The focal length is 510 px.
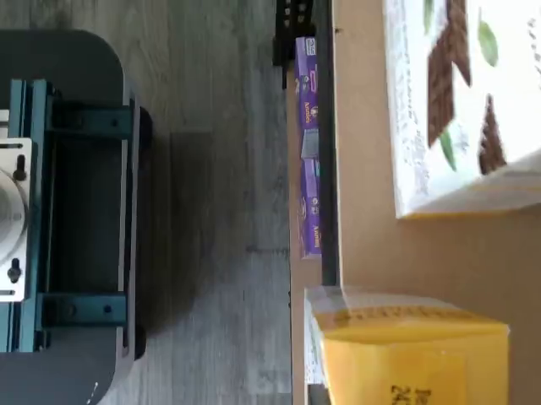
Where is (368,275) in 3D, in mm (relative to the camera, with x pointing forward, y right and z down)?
(267, 47, 33)

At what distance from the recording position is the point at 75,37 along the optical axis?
69.7cm

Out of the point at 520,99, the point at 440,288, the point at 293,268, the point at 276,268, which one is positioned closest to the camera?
the point at 520,99

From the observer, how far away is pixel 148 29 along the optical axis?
1.060 metres

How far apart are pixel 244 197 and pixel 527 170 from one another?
87.2 cm

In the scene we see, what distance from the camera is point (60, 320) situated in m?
0.613

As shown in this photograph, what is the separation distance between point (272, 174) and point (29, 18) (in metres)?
0.600

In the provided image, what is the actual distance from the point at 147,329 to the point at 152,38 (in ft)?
1.927

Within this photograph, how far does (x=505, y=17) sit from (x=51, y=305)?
1.955 feet

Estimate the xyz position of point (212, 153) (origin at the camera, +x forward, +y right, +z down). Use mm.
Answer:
(1021, -131, -118)

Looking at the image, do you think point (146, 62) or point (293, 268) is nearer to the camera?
point (293, 268)

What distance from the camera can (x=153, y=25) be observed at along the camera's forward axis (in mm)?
1062

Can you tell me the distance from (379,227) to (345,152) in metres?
0.044

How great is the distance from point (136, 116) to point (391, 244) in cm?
54.7

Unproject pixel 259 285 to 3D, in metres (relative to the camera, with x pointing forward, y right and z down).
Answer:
(0.982, -0.035, 0.143)

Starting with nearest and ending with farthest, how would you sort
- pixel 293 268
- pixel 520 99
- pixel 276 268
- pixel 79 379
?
1. pixel 520 99
2. pixel 79 379
3. pixel 293 268
4. pixel 276 268

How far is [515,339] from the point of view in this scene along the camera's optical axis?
26.3 cm

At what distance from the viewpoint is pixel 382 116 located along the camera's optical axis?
278mm

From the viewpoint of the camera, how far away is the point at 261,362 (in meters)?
0.959

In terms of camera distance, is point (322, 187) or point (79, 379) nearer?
point (322, 187)

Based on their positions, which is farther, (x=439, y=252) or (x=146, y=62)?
(x=146, y=62)

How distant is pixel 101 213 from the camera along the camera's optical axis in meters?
0.667

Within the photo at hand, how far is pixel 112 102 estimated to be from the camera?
68.3 cm
